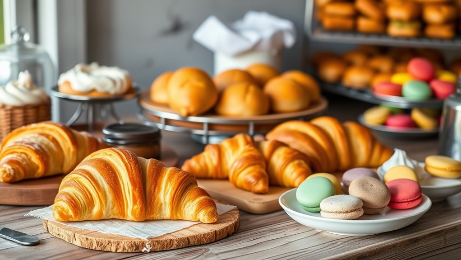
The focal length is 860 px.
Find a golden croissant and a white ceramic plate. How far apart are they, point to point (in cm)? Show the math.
Golden croissant: at (131, 191), depth ≈ 89.9 cm
White ceramic plate: at (353, 224), depth ≈ 89.7 cm
Difference in the image plane ≈ 23.3 cm
Depth difference = 89.9 - 89.7 = 0.2 cm
Distance = √(difference in the image plane² + depth difference²) = √(23.3² + 0.2²) = 23.3 cm
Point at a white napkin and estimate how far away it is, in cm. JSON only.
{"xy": [127, 225], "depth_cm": 90.7}
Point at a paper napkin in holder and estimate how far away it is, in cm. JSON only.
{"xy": [246, 40], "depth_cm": 150.0}
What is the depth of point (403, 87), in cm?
139.1
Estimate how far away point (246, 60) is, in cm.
153.2
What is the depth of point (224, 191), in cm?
102.7
